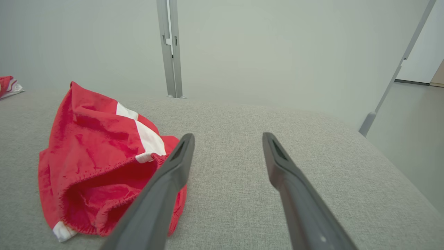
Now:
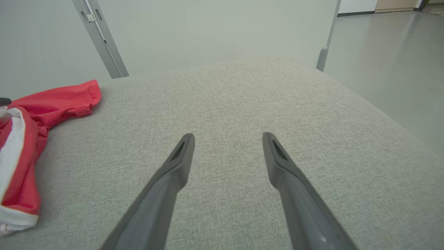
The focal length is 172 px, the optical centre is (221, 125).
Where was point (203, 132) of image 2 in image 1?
[251, 177]
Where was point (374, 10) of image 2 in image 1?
[429, 82]
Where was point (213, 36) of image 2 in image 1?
[265, 78]
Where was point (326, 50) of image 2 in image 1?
[373, 115]
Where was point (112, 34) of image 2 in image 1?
[180, 58]
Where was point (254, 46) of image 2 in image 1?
[300, 96]
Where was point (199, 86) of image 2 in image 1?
[251, 128]
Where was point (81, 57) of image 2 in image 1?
[149, 69]
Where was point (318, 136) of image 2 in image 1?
[362, 215]
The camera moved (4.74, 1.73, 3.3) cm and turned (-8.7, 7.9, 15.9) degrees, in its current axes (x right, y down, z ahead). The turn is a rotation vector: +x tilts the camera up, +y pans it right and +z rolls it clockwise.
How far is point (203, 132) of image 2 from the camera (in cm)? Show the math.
In image 1: (251, 177)
Lens distortion: small
Corrected for the turn = (251, 177) rotated by (8.7, -7.9, -15.9) degrees = (236, 143)
Disparity in x = 236 − 203 = 33 px
Pixels from centre = 236 − 221 = 15 px
Depth = (focal length × move right − pixels from centre × move ahead) ÷ disparity = (172 × 4.74 − 15 × 3.3) ÷ 33 = (815.28 − 49.5) ÷ 33 = 765.78 ÷ 33 = 23.2 cm
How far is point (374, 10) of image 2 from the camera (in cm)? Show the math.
In image 1: (429, 82)
Lens distortion: too large to triangulate
Depth ≈ 298.2 cm
